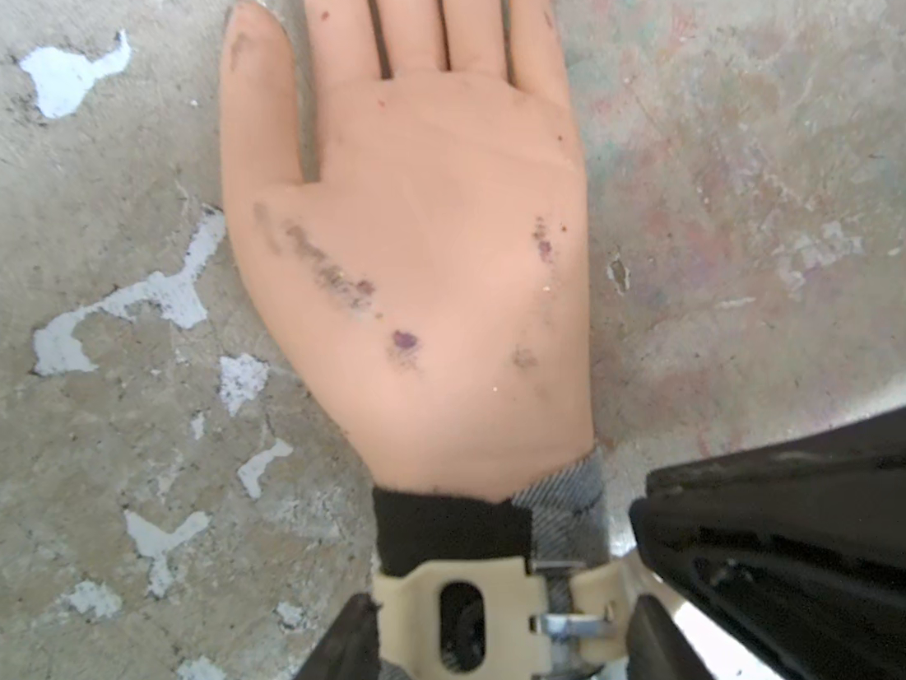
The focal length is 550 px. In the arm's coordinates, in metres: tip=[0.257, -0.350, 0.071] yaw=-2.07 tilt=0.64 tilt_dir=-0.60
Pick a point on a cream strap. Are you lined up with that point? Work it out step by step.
Cream strap: at (526, 626)
Going straight down, the gripper lands at: (505, 623)
Gap right in the image: about 0.003 m
Gap up in the image: about -0.001 m
Image right, in the arm's axes = (cos(yaw), sin(yaw)) = (cos(-2.07), sin(-2.07)) = (-0.479, -0.878)
Image up, in the arm's axes = (-sin(yaw), cos(yaw)) = (0.878, -0.479)
Move = gap right * image right + gap up * image up = 0.003 * (-0.479, -0.878) + (-0.001) * (0.878, -0.479) = (-0.002, -0.002) m
New position = tip + move = (0.257, -0.350) + (-0.002, -0.002) = (0.255, -0.352) m
Distance to move = sqrt((-0.002)^2 + (-0.002)^2) = 0.003 m
Lined up (within 0.02 m)? 0.003 < 0.02, so yes
